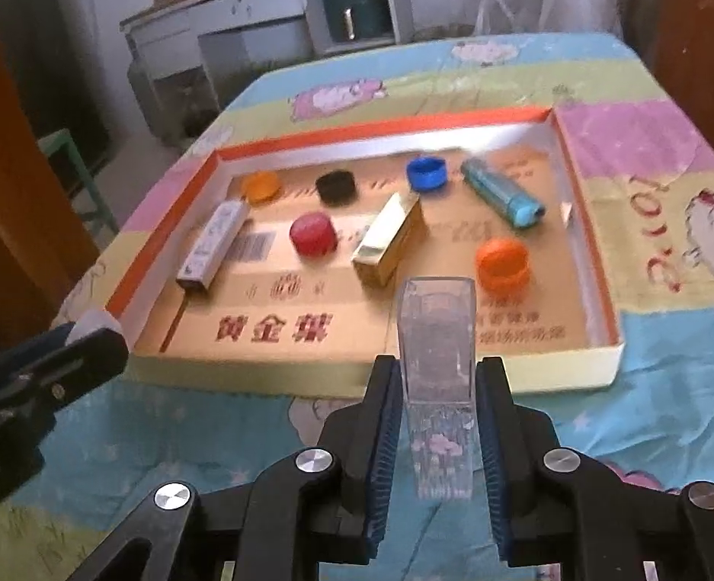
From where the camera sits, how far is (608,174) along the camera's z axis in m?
0.296

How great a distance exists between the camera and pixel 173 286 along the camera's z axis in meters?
0.329

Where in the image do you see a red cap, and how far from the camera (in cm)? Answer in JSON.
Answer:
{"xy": [311, 234], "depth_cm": 30.0}

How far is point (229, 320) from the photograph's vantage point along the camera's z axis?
0.288 meters

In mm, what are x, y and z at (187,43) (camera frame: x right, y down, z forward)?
(-754, -991, 1681)

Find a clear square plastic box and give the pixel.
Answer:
(437, 373)

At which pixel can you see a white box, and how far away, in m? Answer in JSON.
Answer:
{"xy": [212, 245], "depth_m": 0.323}

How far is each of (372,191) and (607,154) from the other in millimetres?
185

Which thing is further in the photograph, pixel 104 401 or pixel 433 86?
pixel 433 86

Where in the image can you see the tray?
(603, 344)

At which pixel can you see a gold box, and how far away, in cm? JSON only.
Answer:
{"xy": [389, 236], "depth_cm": 26.9}

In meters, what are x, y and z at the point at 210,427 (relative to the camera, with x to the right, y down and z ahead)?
(-0.080, 0.073, 0.236)

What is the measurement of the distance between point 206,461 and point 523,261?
19.8 centimetres

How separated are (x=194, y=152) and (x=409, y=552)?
0.473 metres

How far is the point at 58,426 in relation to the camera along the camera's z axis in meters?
0.261

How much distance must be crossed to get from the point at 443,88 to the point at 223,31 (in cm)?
169.4

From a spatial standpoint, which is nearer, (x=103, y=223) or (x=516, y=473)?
(x=516, y=473)

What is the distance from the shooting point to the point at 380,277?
26.5cm

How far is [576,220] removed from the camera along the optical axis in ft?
0.828

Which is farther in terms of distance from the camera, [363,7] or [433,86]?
[363,7]

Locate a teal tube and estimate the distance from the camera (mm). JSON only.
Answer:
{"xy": [501, 200], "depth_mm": 275}

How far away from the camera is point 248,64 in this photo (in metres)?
1.986

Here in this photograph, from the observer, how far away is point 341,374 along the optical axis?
0.210m
